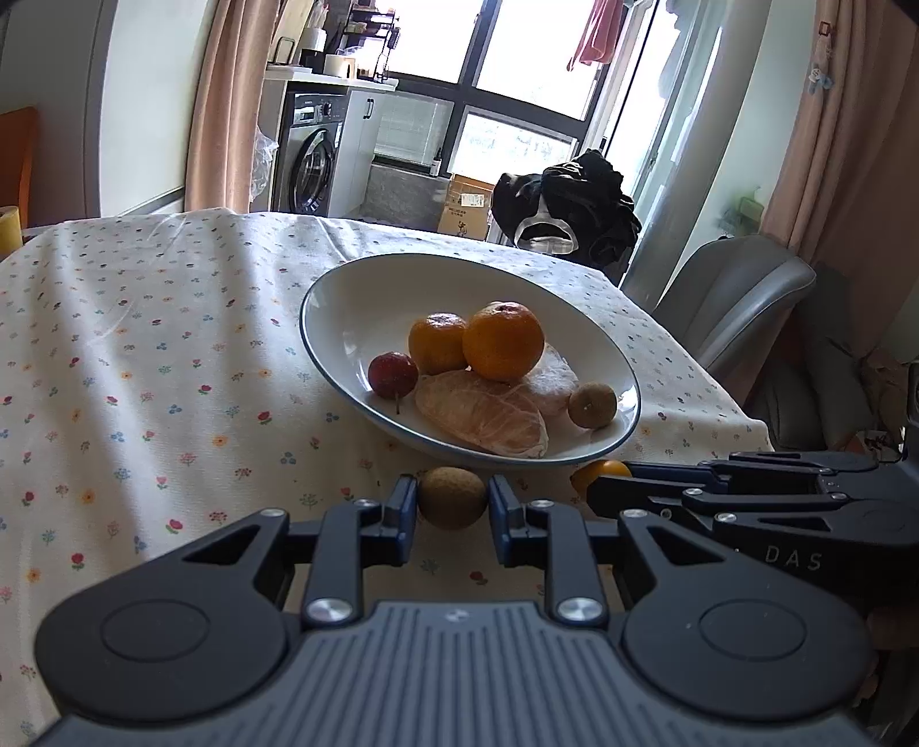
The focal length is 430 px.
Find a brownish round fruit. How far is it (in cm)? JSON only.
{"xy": [451, 497], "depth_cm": 13.2}
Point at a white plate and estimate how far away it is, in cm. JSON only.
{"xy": [345, 288], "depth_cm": 26.0}
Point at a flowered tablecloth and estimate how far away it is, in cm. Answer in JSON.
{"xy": [144, 345], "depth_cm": 21.0}
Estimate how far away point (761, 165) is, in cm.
92.9
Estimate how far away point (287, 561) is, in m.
0.085
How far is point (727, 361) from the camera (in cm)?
83.1
